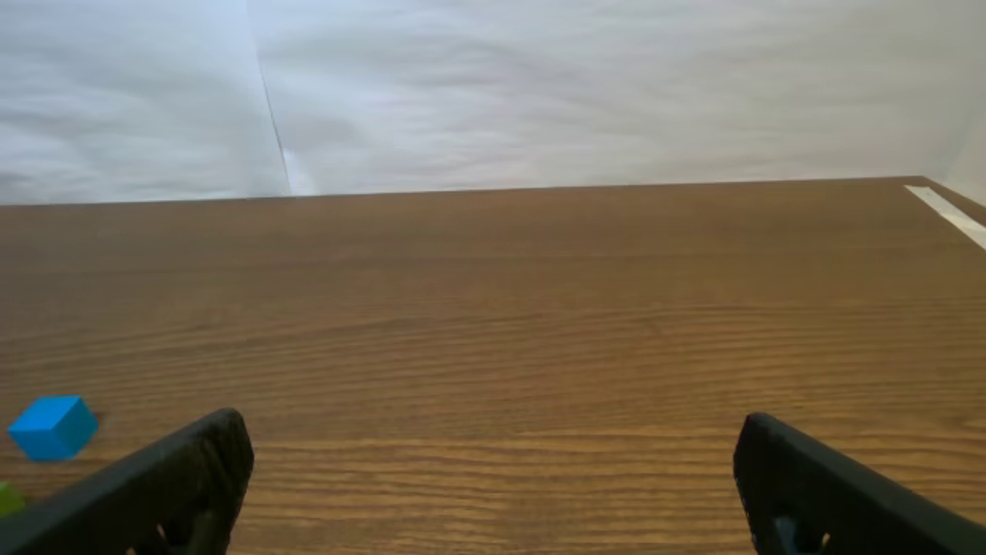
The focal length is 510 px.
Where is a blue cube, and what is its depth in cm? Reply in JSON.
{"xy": [56, 427], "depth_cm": 29.9}
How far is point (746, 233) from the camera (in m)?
0.53
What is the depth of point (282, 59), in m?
0.56
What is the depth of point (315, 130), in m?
0.60
